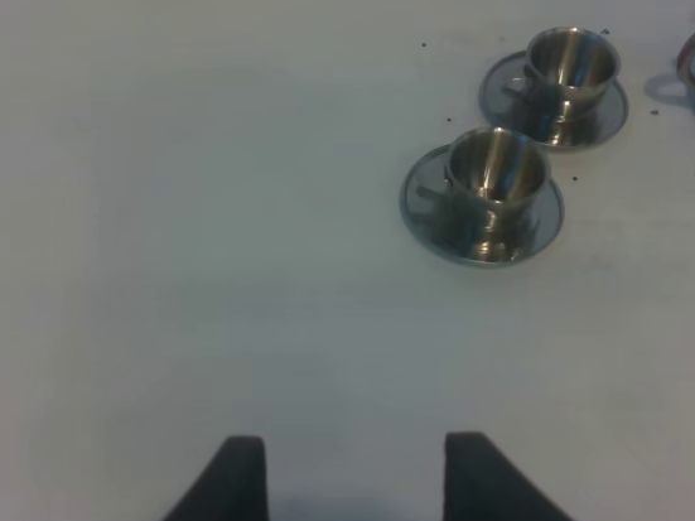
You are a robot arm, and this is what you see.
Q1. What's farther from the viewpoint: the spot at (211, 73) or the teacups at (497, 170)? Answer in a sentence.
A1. It would be the spot at (211, 73).

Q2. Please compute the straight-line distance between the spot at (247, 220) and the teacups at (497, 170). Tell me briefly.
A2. Roughly 14.4 centimetres.

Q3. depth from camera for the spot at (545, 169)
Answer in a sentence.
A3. The spot at (545, 169) sits about 40.7 centimetres away.

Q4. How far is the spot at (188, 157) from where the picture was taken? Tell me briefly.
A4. 46.7 centimetres or so.

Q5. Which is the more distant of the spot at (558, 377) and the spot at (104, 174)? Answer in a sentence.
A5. The spot at (104, 174) sits farther back.

